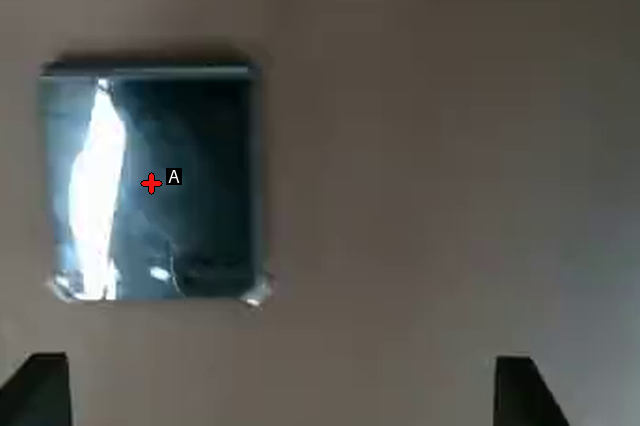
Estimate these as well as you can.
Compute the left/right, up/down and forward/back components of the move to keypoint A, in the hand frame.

Approximately 0.054 metres left, 0.020 metres up and 0.097 metres forward.

